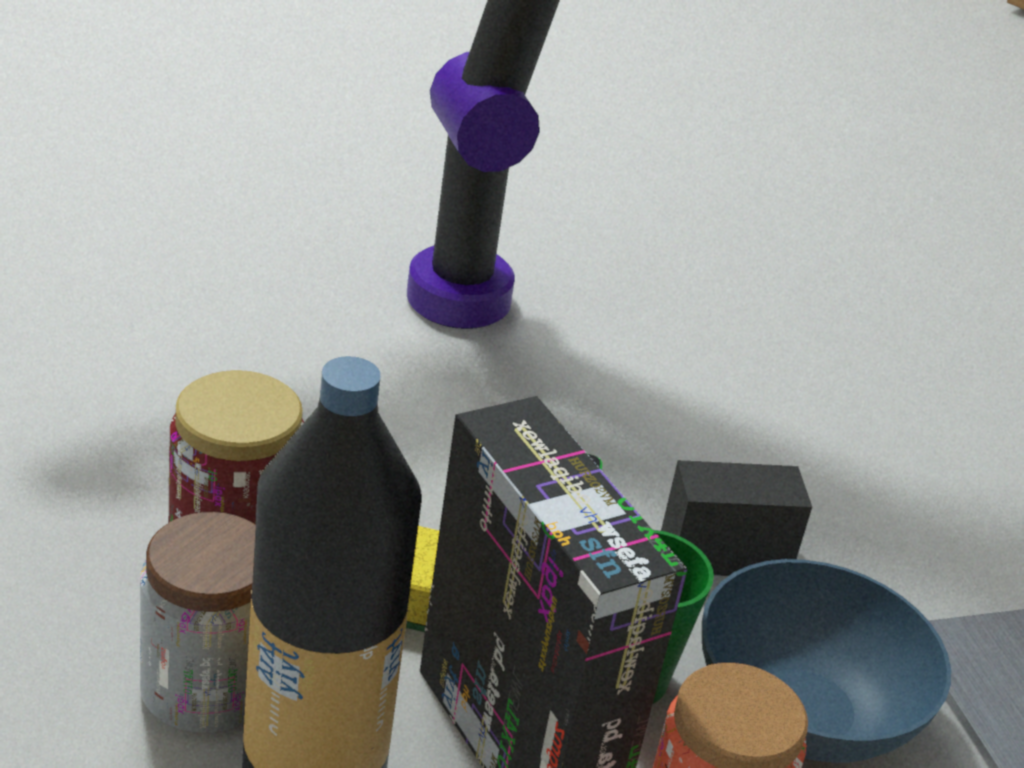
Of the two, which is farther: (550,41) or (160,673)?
(550,41)

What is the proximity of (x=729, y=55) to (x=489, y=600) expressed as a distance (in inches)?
45.38

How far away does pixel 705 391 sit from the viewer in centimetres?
143.4

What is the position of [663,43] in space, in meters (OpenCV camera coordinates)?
(0.180, -0.404, 2.005)

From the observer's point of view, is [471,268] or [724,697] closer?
[724,697]

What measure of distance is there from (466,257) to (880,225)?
0.497 meters

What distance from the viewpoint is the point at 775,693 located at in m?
0.958

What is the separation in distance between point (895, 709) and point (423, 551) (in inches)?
13.21

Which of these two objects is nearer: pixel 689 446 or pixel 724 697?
pixel 724 697

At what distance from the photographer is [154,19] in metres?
1.877

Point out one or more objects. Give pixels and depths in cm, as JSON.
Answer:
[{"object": "box", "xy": [544, 598], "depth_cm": 94.6}, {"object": "bottle", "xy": [331, 584], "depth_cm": 88.5}]

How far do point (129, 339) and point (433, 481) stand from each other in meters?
0.293

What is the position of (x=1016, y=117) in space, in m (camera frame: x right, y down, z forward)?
(0.587, -0.310, 1.967)

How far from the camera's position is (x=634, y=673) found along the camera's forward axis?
3.112 ft

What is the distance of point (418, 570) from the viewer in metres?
1.147

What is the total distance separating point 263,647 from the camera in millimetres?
933

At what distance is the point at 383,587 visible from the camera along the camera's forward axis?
90.0 centimetres

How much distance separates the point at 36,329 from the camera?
138.0 centimetres
